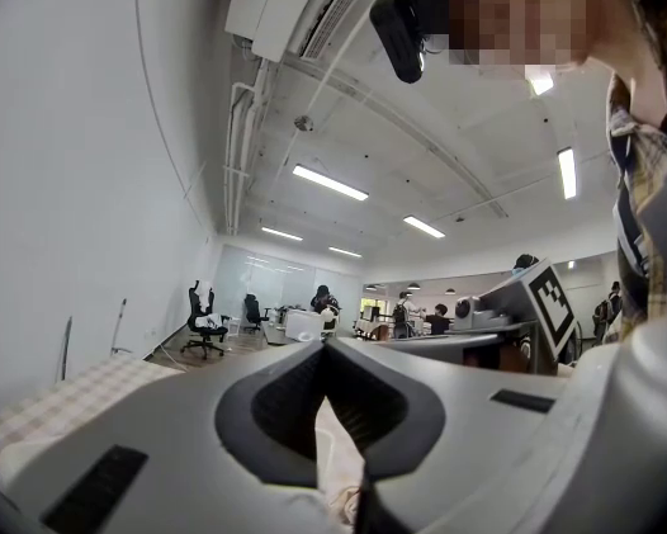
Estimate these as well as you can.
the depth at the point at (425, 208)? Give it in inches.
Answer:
149.3 in from the camera.
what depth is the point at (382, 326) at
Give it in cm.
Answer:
It's 481.6 cm away.
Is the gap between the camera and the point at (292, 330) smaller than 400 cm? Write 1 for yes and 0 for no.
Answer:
1
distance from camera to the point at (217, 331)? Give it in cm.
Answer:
Close to 245.8 cm.
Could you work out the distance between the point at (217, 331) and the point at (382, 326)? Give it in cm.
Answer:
roughly 377.6 cm
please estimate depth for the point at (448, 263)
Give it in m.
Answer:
About 4.195 m.
